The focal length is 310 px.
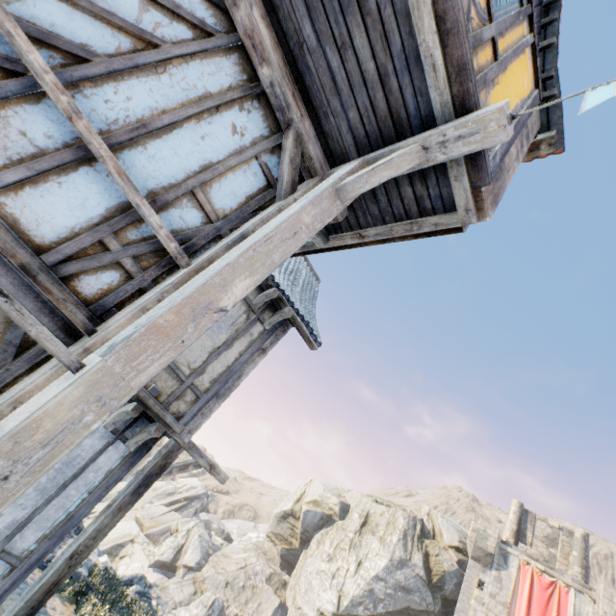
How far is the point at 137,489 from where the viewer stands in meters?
5.16

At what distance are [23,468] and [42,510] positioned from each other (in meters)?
4.43

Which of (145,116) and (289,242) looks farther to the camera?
(145,116)

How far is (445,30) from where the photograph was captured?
2.34 metres

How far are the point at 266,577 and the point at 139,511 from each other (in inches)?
619

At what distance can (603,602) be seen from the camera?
2039 cm

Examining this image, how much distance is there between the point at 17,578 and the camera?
415 centimetres

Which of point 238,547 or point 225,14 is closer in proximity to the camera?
point 225,14

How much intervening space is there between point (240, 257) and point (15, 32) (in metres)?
1.83

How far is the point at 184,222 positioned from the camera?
2.82 metres

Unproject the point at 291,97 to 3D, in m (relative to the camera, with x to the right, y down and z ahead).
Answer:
(-0.17, -2.17, 3.18)

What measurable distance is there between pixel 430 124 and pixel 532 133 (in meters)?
2.64

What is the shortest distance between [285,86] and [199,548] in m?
38.4

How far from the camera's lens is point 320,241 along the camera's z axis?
13.9ft

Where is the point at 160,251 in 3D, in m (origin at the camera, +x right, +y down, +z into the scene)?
(-1.29, -0.49, 2.68)

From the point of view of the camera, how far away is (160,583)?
2666 centimetres

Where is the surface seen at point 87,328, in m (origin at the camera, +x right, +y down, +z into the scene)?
(-1.50, 0.14, 2.09)

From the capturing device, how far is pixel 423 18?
2320 mm

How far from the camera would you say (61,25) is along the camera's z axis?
2184mm

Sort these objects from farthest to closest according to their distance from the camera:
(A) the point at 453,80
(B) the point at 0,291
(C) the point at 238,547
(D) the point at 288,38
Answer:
(C) the point at 238,547, (D) the point at 288,38, (A) the point at 453,80, (B) the point at 0,291

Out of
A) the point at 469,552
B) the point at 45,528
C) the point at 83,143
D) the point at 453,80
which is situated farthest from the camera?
the point at 469,552

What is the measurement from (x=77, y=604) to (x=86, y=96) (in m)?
11.2

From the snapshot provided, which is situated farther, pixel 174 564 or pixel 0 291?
pixel 174 564
